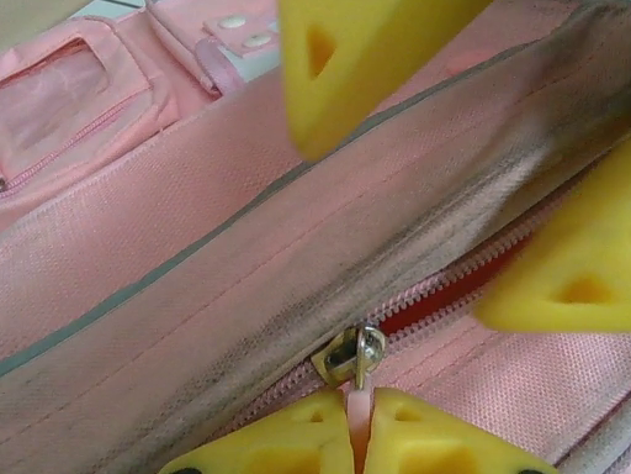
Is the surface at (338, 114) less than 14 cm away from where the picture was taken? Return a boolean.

True

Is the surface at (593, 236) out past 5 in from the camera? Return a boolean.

False

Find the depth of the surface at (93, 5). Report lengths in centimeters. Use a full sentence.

Measured from the camera, the surface at (93, 5) is 45.9 cm away.

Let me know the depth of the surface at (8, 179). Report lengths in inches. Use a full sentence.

In camera coordinates, the surface at (8, 179) has a depth of 8.7 in.

